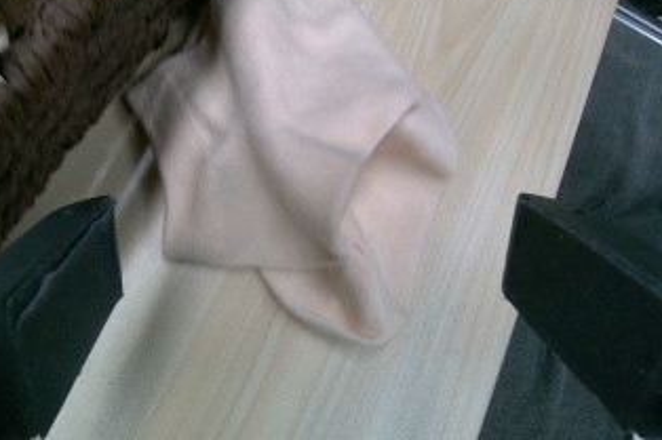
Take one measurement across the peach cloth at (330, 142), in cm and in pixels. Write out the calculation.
Actual size ≈ 11.8 cm
Edges: (163, 63), (441, 195)
Size in the image = √((441 − 163)² + (195 − 63)²) = 308 px
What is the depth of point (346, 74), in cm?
15.3
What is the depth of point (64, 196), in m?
0.154
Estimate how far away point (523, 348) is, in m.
0.249
